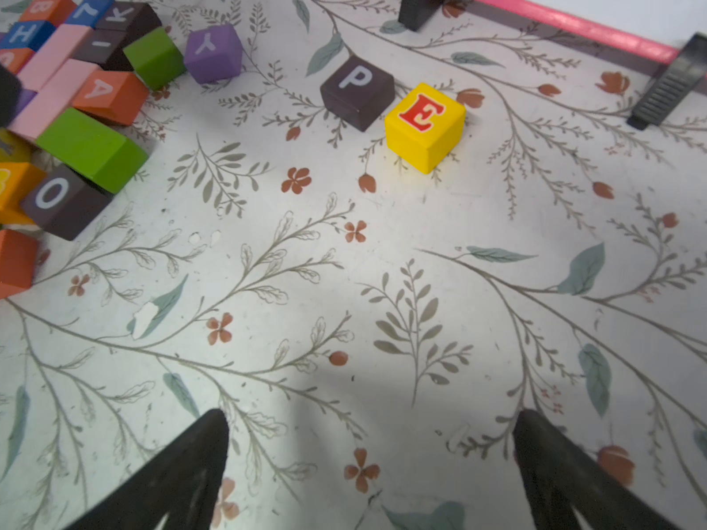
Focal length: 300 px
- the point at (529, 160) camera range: 14.3 cm.
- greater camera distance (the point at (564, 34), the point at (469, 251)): The point at (564, 34).
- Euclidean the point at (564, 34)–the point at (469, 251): 14.4 cm.
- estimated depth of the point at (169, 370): 14.1 cm.
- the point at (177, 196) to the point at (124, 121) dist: 7.4 cm.
